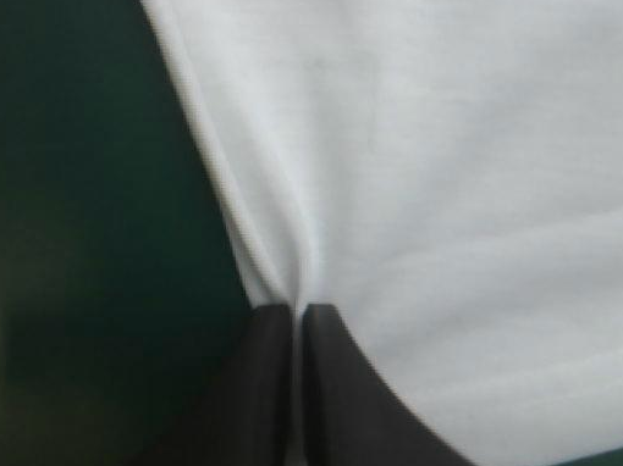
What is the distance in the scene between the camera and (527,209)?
0.399 feet

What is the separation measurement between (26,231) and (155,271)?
0.024 metres

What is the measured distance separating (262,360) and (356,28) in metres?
0.063

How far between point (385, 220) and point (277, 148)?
0.025 m

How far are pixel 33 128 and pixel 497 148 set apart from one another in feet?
0.288

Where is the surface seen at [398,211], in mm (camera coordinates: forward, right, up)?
(118, 17, 4)

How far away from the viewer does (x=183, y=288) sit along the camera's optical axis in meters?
0.115

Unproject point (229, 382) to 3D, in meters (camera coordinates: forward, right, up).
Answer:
(0.088, -0.012, -0.021)

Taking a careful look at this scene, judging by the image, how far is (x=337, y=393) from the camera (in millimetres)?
86

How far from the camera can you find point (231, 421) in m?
0.078

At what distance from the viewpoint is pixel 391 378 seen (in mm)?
123

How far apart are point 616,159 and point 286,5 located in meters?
0.071

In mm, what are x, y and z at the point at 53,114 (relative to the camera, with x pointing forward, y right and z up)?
(108, -47, 22)

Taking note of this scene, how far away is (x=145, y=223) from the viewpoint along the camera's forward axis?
0.112 m

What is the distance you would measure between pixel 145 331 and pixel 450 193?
0.064 meters

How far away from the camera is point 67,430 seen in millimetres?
116

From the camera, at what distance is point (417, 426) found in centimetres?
7.8

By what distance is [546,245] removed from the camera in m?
0.123
